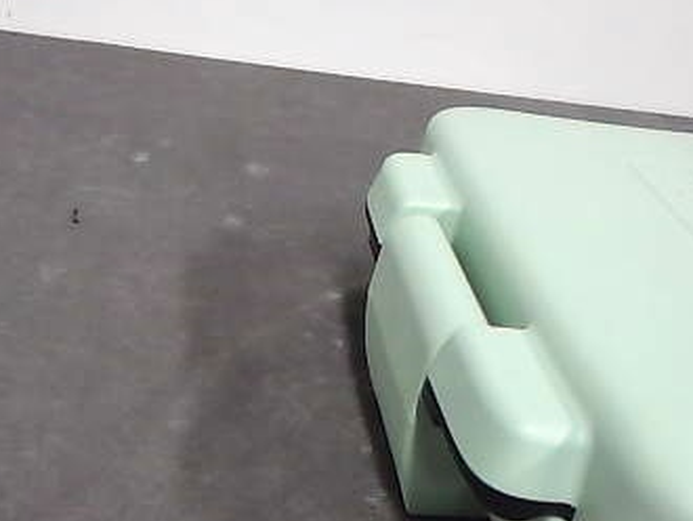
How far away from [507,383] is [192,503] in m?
0.112

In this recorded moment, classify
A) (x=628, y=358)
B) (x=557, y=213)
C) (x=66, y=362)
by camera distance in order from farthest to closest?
(x=66, y=362), (x=557, y=213), (x=628, y=358)

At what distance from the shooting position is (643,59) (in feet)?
2.482

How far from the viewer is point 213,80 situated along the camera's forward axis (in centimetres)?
65.8

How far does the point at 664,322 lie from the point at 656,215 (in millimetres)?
78

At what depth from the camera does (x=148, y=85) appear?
627 mm

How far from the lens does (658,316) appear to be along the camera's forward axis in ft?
0.874

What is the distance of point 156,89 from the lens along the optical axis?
62.5 cm

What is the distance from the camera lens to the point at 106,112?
0.572 metres

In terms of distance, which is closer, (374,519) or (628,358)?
(628,358)

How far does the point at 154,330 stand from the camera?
37.4 centimetres

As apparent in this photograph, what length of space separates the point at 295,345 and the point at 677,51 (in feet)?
1.630

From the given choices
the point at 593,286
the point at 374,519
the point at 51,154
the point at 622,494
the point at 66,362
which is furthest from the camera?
the point at 51,154

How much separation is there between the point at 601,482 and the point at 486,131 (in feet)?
0.636

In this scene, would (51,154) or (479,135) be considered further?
(51,154)

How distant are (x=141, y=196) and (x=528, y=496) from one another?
1.006 ft

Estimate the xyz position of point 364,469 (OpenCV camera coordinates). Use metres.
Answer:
(0.006, 0.071, 0.322)

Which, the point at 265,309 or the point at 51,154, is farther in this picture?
the point at 51,154

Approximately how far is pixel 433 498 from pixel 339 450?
49 millimetres

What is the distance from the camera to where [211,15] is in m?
0.687

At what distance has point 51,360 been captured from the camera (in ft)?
1.129

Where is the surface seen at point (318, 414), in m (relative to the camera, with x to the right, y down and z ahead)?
(-0.010, 0.056, 0.344)

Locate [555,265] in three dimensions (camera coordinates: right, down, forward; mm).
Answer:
(61, 2, 285)
